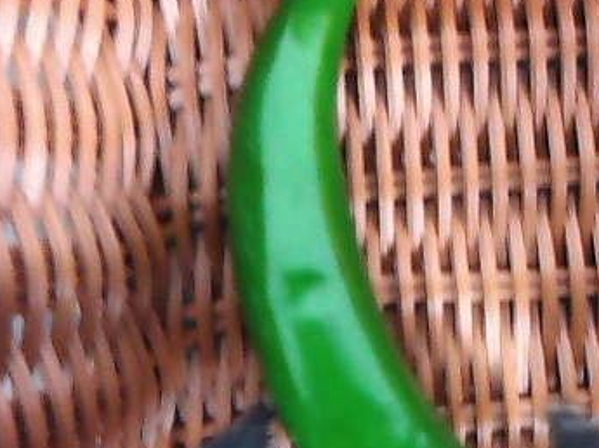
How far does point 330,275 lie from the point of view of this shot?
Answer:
Approx. 122mm
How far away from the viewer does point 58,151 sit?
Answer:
Approx. 140mm
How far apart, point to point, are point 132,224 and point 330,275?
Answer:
Approx. 47mm
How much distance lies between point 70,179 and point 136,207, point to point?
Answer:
Approx. 15mm
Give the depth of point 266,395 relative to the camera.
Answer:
Approx. 152mm
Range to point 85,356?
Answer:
Approx. 143mm
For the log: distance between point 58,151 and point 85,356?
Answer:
Approx. 35mm
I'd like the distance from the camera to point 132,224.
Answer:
Approx. 152mm
